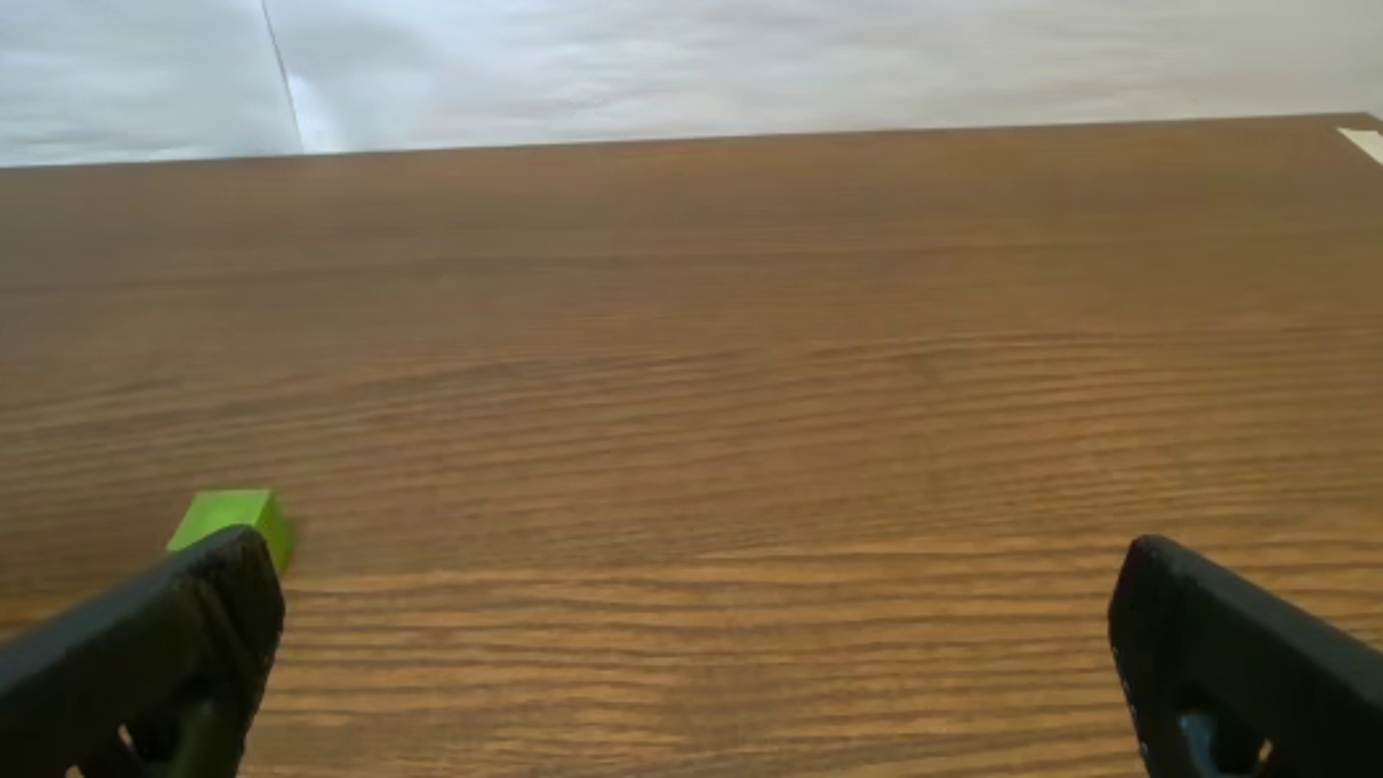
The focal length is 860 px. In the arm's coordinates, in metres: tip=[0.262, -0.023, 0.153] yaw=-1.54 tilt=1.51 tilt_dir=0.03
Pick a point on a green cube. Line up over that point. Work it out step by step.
Green cube: pixel (226, 506)
Spot straight below the gripper: below the picture
Error right in the picture ≈ -0.172 m
Error up in the picture ≈ 0.151 m
Picture right, in the arm's axes = (cos(yaw), sin(yaw)) = (cos(-1.54), sin(-1.54)) = (0.031, -1.000)
Picture up, in the arm's axes = (-sin(yaw), cos(yaw)) = (1.000, 0.031)
Move = error right × picture right + error up × picture up = -0.172 × (0.031, -1.000) + 0.151 × (1.000, 0.031) = (0.146, 0.177) m
Goal = tip + move = (0.262, -0.023) + (0.146, 0.177) = (0.408, 0.154) m
Distance to move = √(0.146² + 0.177²) = 0.229 m
Lined up before moving (within 0.02 m)? 0.229 ≥ 0.02, so no
